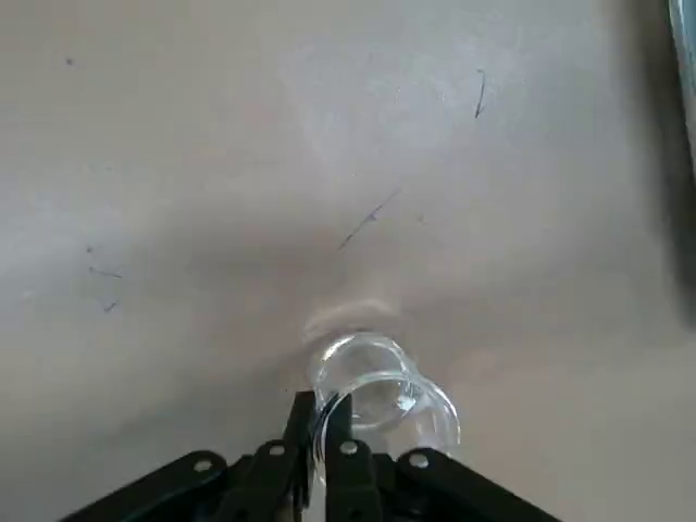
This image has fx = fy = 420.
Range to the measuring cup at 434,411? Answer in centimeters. 21.7 cm
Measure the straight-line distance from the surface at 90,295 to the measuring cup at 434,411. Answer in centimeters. 17.9 cm
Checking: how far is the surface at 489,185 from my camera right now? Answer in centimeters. 19.6 cm
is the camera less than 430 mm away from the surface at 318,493 Yes
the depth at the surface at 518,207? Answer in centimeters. 19.8 cm
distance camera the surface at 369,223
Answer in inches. 7.8 in
